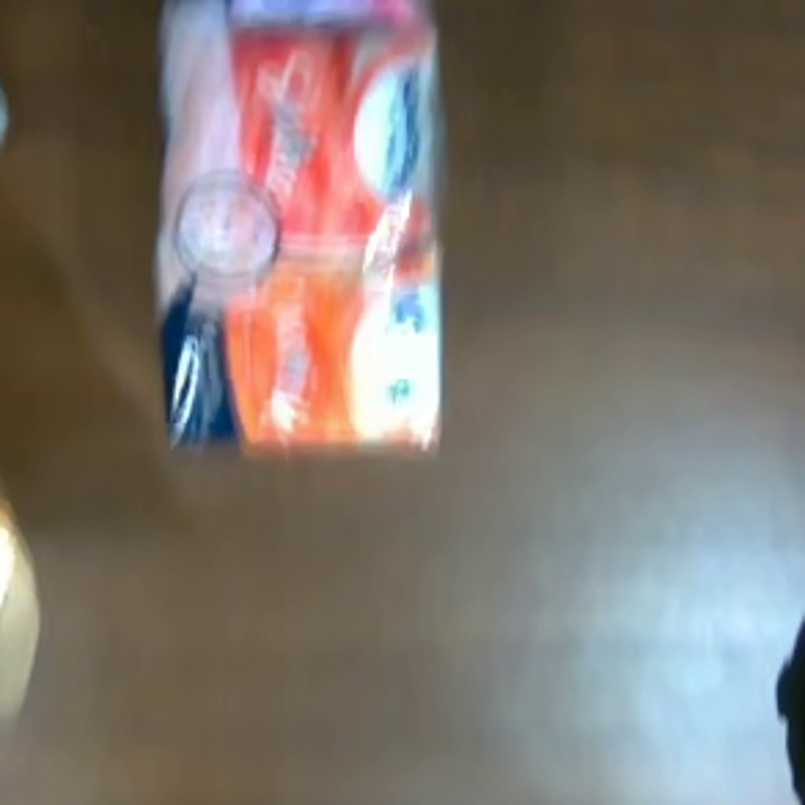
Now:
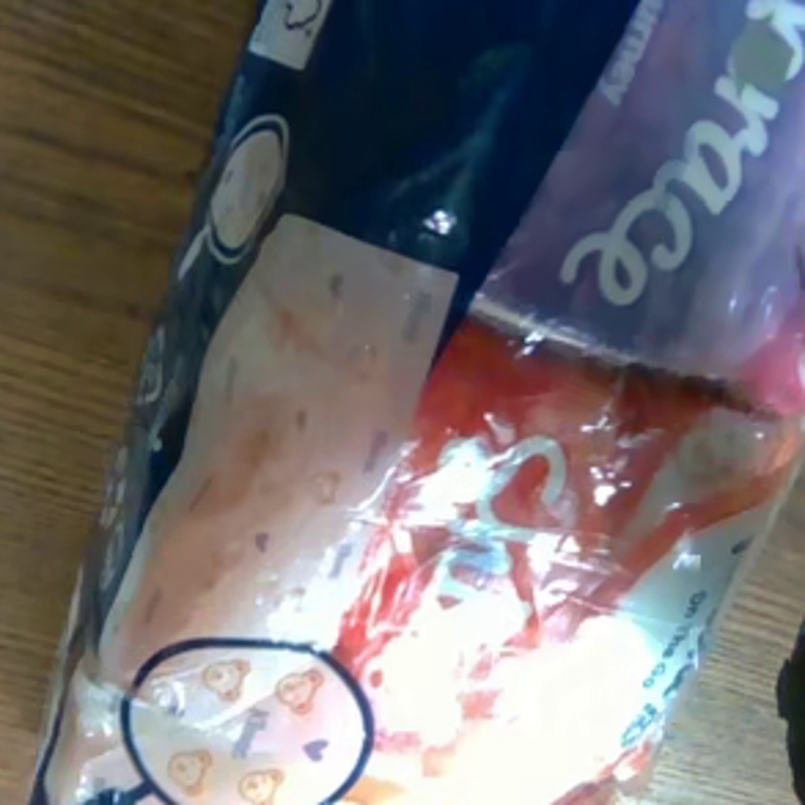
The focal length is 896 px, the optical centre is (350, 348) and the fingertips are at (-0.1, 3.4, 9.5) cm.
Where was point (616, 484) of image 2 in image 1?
[337, 74]
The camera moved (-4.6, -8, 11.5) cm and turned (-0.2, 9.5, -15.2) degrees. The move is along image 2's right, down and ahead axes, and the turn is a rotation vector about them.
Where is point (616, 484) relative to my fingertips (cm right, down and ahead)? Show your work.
In image 1: (337, 74)
Lens distortion: small
Corrected for the turn = (337, 74) rotated by (0.2, -9.5, 15.2) degrees = (263, 55)
Parallax in y = 55 - 484 = -429 px
Pixels from centre = 55 - 348 = -293 px
Depth = (focal length · move down - pixels from centre · move ahead) / parallax = (896 · (-8) - (-293) · 11.5) / (-429) = (-7168 - (-3369.5)) / (-429) = -3798.5 / (-429) = 8.9 cm
Right of the camera = (x - centre x) · depth / focal length = (616 - 350) · 8.9 / 896 = 2.6 cm
Down from the camera = (y - centre y) · depth / focal length = (484 - 348) · 8.9 / 896 = 1.4 cm
Offset = (right, down, depth) - fingertips = (2.6, 1.4, 8.9) - (-0.1, 3.4, 9.5) = (2.7, -2.0, -0.6) cm
Between the fingers? no
